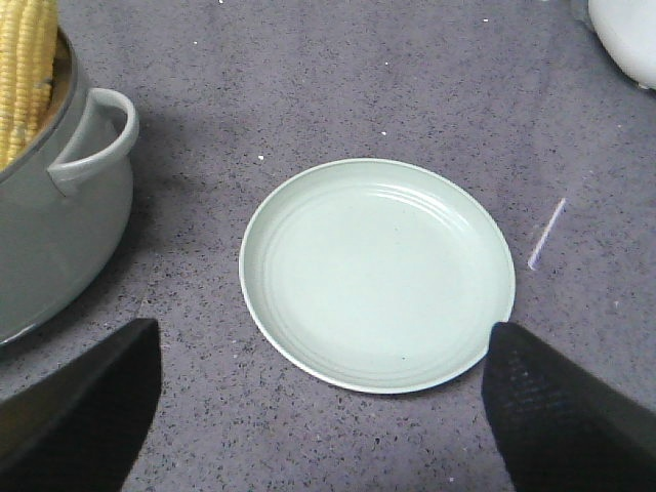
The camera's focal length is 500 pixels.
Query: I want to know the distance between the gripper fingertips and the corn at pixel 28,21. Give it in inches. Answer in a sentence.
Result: The gap from the gripper tips to the corn at pixel 28,21 is around 11.5in.
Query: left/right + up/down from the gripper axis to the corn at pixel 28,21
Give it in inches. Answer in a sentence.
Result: The sideways and vertical offset from the gripper's axis to the corn at pixel 28,21 is 6.9in to the left and 3.2in up.
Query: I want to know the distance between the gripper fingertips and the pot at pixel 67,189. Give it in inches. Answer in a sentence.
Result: The gap from the gripper tips to the pot at pixel 67,189 is around 9.5in.
